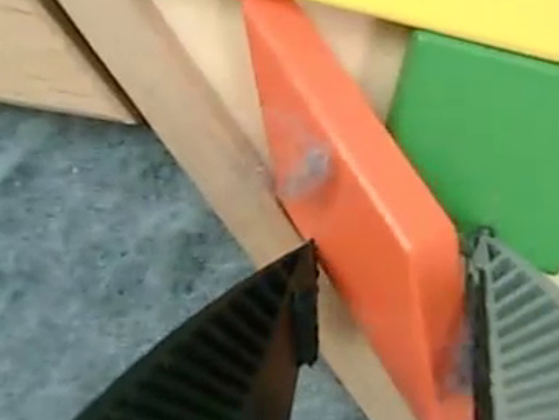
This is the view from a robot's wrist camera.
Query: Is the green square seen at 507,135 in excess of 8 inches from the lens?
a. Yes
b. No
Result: b.
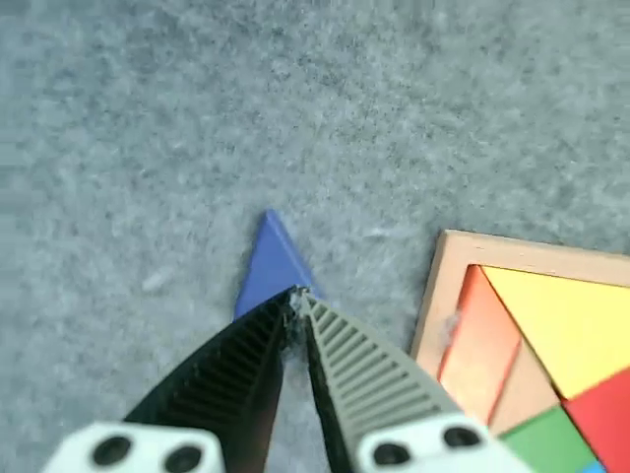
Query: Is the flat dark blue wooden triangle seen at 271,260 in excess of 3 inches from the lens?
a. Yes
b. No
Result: a.
